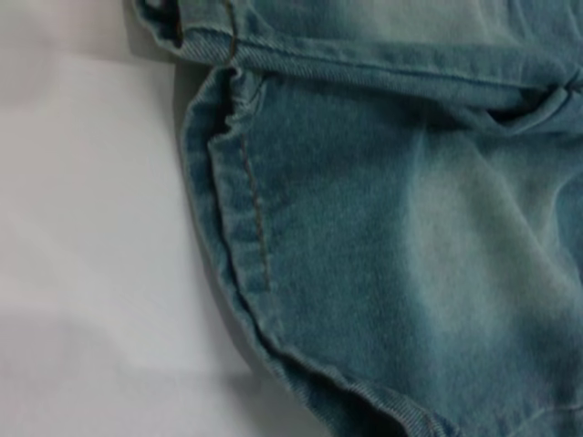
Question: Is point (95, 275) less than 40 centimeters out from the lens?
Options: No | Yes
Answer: Yes

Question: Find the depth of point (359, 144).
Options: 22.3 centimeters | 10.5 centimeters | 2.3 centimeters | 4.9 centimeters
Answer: 22.3 centimeters

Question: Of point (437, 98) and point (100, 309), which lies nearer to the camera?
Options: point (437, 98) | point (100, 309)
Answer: point (100, 309)

